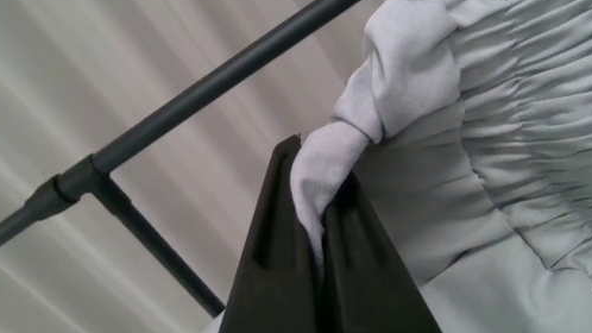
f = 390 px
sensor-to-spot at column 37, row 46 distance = 84.9 cm.
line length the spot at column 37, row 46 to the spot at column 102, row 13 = 17.2 cm.
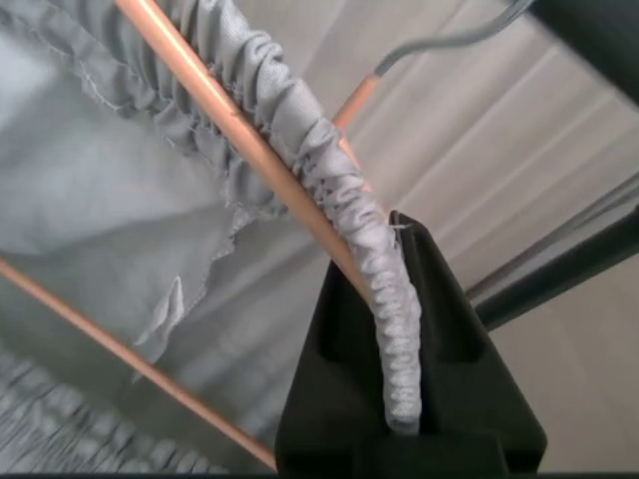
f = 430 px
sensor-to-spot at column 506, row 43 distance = 81.2 cm.
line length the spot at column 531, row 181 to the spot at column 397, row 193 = 37.7 cm.
